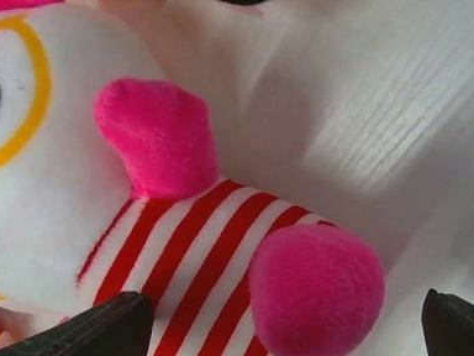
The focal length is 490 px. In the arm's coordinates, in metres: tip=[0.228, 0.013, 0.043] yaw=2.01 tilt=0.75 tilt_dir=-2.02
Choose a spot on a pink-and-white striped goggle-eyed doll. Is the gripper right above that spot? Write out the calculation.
Pink-and-white striped goggle-eyed doll: pixel (61, 182)
Where the gripper would land: (278, 296)
Offset right in the image ≈ -0.058 m
Offset up in the image ≈ 0.035 m
Image right, in the arm's axes = (cos(yaw), sin(yaw)) = (cos(2.01), sin(2.01)) = (-0.425, 0.905)
Image up, in the arm's axes = (-sin(yaw), cos(yaw)) = (-0.905, -0.425)
Move = offset right * image right + offset up * image up = -0.058 * (-0.425, 0.905) + 0.035 * (-0.905, -0.425) = (-0.007, -0.067) m
New position = tip + move = (0.228, 0.013) + (-0.007, -0.067) = (0.221, -0.054) m
Distance to move = sqrt((-0.007)^2 + (-0.067)^2) = 0.067 m
Lined up (within 0.02 m)? 0.067 >= 0.02, so no
